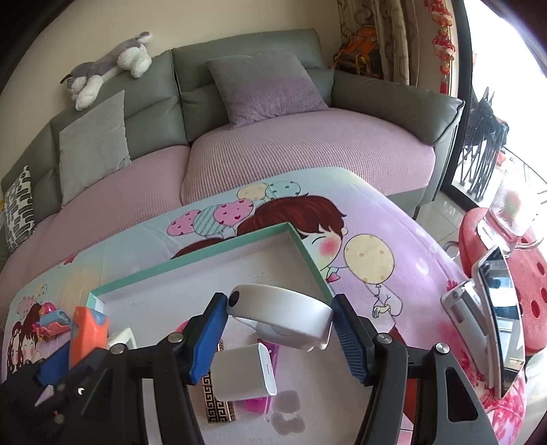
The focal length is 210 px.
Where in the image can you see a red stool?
[525,275]

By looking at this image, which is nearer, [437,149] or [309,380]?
[309,380]

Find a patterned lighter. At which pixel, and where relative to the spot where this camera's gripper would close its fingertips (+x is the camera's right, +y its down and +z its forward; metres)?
[217, 404], offset (-0.049, 0.095, -0.002)

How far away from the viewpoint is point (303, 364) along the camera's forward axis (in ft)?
0.519

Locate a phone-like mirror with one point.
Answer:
(496, 308)

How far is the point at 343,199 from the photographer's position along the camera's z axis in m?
0.298

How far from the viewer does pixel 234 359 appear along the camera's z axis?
0.444 ft

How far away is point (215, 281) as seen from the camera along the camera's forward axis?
0.746ft

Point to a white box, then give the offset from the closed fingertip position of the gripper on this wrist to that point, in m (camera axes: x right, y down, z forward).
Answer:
(244, 371), offset (-0.024, 0.056, -0.001)

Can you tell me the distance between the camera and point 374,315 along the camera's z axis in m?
0.174

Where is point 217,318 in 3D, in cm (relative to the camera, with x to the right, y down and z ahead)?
(-3.0, 3.8, 9.7)

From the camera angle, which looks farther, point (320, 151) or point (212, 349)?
point (320, 151)

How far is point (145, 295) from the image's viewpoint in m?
0.223

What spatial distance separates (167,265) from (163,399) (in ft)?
0.659

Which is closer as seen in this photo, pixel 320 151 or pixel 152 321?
pixel 152 321

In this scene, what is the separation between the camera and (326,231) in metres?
0.256

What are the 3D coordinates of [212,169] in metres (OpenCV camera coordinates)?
(-0.151, -0.168, 0.457)

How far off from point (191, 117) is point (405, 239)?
2.967ft

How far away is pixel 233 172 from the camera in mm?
439

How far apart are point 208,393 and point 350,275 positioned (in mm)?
176

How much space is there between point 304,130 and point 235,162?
24.2 centimetres
